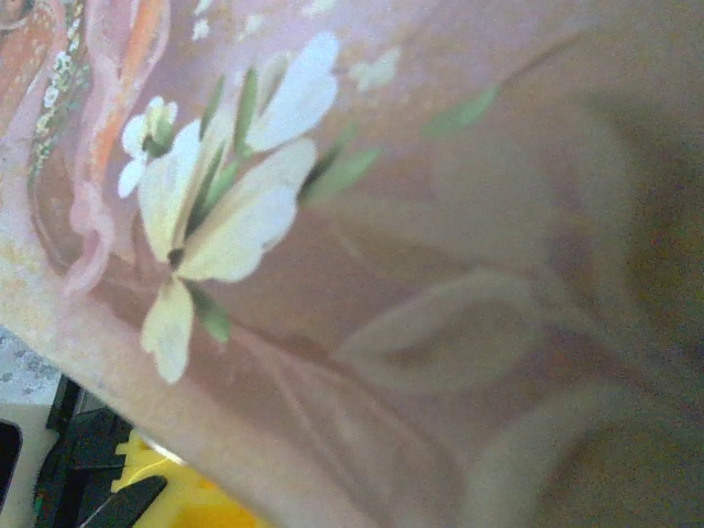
i need the depth for the spot at column 95, row 455
1: 8.4cm
2: 22.0cm
3: 13.6cm
Answer: 3: 13.6cm
What's the depth of the spot at column 94, row 439 in this frame?
1: 14.0cm
2: 7.5cm
3: 4.1cm
Answer: 1: 14.0cm
Please report the distance between the lens and the spot at column 80, row 502.
1: 13.5cm
2: 29.4cm
3: 19.9cm
4: 43.5cm
Answer: 1: 13.5cm
